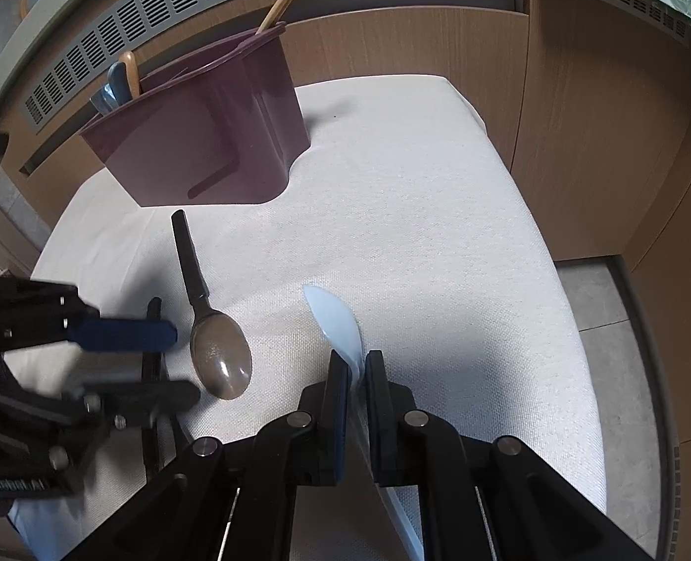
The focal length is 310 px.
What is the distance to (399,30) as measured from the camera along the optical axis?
241mm

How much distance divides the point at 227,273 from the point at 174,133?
0.316ft

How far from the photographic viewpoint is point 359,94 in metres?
0.272

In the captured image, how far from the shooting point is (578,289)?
24.34 inches

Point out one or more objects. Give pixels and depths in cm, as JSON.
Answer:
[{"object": "maroon utensil holder", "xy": [208, 154], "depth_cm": 16.5}, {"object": "white spoon", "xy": [337, 322], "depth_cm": 13.8}, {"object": "white cloth", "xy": [431, 193], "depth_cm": 17.7}]

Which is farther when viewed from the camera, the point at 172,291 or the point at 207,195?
the point at 207,195

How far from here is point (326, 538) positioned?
0.296ft

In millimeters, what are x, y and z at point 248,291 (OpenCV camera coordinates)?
(-54, 6, 163)

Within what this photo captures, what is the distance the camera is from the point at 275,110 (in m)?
0.176

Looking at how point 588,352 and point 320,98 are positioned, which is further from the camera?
point 588,352

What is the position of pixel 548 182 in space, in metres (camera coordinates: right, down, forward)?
(0.325, -0.159, 0.394)

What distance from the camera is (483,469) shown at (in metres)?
0.062

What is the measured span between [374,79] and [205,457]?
35.5 cm

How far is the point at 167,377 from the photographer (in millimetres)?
142

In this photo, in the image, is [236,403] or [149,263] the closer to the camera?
[236,403]

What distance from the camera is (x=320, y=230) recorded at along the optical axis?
6.95 inches

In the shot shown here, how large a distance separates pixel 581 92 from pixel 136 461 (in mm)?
568

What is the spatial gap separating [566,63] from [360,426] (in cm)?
43.7
